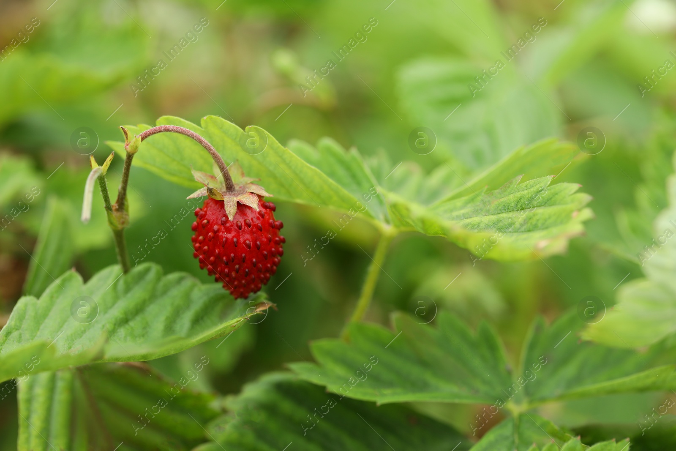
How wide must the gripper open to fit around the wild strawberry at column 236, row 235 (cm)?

approx. 1.2 cm

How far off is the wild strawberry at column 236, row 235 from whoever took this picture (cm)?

approx. 9.8 cm

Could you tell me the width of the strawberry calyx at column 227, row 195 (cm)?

approx. 1.0 cm

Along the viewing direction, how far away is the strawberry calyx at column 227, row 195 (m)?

approx. 0.099 m

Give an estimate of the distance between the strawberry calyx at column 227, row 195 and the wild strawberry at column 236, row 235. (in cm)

approx. 0.6 cm

